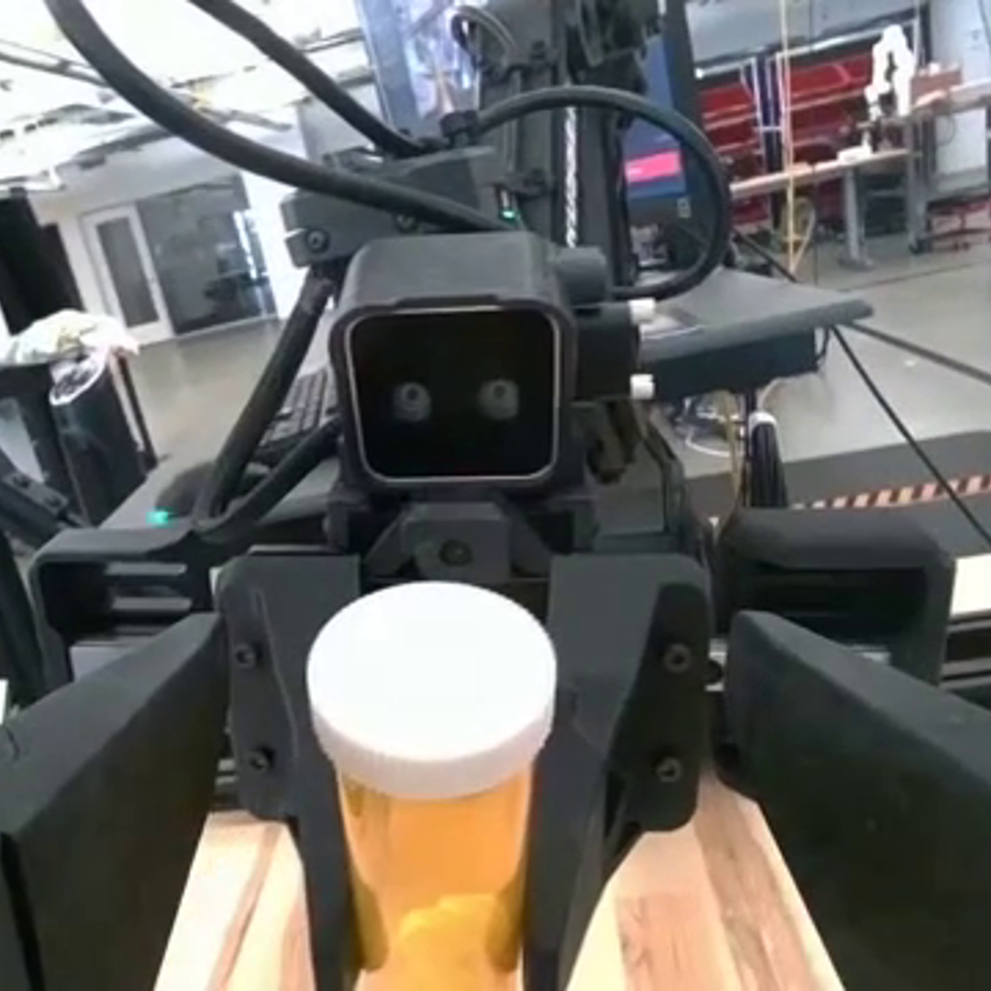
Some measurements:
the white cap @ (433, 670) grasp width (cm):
2.8
